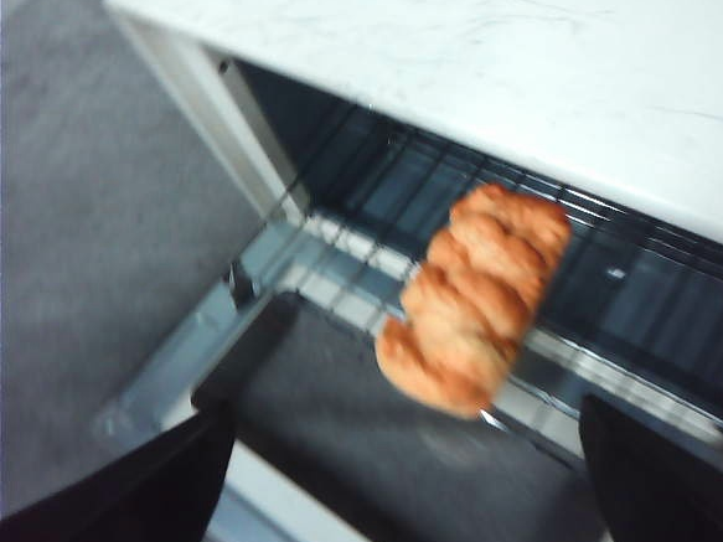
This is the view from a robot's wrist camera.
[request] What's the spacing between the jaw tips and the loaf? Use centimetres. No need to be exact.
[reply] 11 cm
